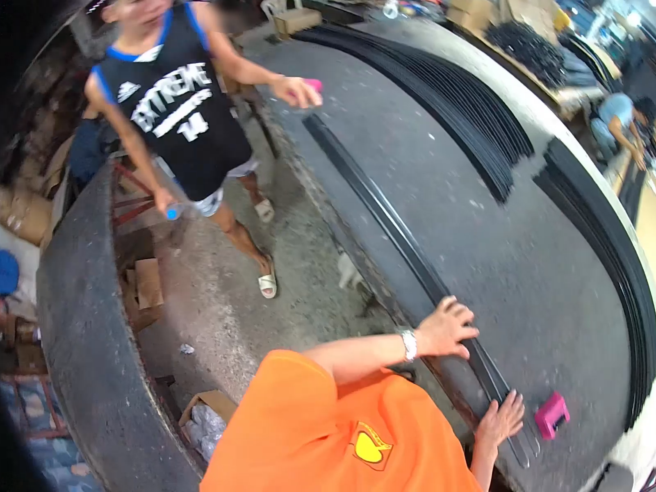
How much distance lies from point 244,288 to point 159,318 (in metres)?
0.624

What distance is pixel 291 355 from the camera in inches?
11.21

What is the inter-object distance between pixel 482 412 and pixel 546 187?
0.724m

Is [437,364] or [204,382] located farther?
[204,382]

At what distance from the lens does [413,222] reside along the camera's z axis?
589 mm

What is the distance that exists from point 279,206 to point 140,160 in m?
0.970

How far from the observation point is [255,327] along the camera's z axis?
1.327 metres

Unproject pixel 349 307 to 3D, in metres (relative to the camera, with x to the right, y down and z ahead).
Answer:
(0.112, 0.334, 1.350)

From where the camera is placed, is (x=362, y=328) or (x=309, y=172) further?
(x=362, y=328)

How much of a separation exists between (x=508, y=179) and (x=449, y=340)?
51.3 cm

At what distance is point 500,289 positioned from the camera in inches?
20.40

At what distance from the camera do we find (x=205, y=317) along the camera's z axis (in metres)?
1.380

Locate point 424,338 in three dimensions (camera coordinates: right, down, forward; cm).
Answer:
(18.8, 18.5, 45.4)

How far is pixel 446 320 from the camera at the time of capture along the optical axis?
18.31 inches

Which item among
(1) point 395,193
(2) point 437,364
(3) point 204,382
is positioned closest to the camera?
(2) point 437,364

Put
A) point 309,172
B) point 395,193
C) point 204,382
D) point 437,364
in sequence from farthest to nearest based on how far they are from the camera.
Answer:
point 204,382 > point 309,172 > point 395,193 > point 437,364

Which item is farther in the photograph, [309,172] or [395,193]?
[309,172]

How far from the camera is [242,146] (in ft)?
2.897

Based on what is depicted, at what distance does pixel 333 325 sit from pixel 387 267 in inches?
33.01

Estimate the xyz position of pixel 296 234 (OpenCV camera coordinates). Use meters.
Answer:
(-0.185, -0.065, 1.486)

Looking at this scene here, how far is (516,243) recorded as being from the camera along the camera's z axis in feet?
1.809

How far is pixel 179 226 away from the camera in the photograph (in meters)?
1.545

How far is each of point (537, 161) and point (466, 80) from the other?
44.1 cm
